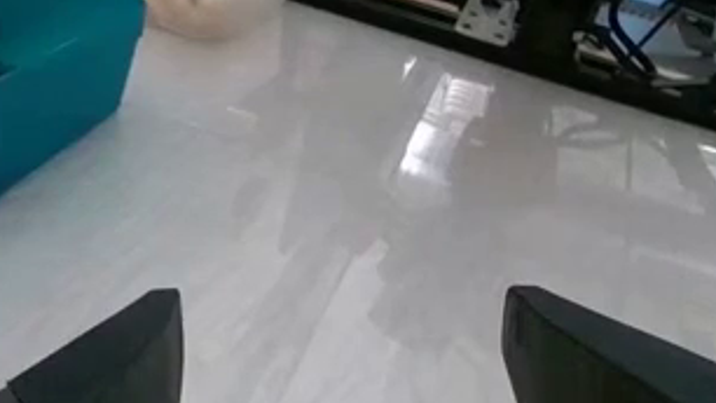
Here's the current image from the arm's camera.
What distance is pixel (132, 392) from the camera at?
8.0 centimeters
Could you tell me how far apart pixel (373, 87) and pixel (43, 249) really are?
31.8 centimeters
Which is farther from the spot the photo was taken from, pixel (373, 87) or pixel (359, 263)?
pixel (373, 87)
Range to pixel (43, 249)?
32.3 centimeters
